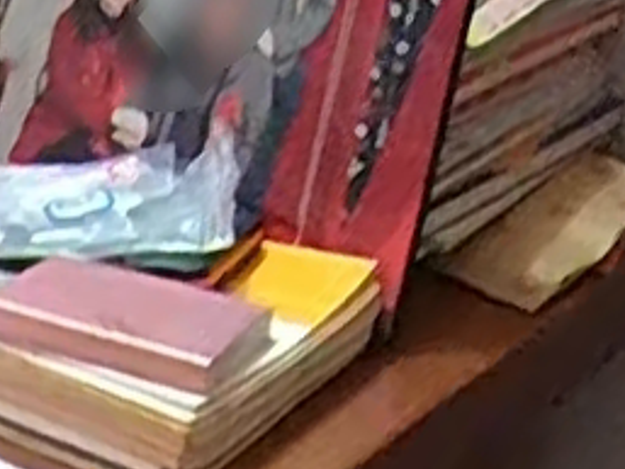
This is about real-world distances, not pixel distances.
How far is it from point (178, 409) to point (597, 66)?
34.9 centimetres

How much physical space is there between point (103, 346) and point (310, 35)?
179 millimetres

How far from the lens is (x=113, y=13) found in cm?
65.2

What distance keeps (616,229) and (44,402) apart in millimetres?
298

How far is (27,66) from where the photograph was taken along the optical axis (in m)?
0.68

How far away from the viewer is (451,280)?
0.63 meters

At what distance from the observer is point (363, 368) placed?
0.57 m

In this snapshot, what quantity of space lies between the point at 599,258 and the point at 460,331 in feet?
0.27

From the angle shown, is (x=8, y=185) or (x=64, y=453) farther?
(x=8, y=185)

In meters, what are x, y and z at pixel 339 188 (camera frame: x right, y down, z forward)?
(0.011, -0.019, 0.594)

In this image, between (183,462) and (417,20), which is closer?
(183,462)

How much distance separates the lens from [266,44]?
0.61 metres

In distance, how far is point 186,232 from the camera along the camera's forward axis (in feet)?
1.79

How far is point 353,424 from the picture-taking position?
21.88 inches

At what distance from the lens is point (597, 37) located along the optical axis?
73.1cm

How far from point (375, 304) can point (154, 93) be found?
149 mm

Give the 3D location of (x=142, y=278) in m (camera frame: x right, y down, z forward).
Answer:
(-0.066, 0.017, 0.546)

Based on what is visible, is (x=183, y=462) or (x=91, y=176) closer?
(x=183, y=462)

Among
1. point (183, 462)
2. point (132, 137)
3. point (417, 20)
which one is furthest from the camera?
point (132, 137)

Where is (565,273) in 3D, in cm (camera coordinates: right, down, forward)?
(11.2, 1.7, 65.4)

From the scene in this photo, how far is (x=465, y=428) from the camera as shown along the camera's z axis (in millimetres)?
651

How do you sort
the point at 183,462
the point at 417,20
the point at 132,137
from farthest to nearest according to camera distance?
the point at 132,137, the point at 417,20, the point at 183,462

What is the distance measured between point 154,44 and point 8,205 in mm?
112
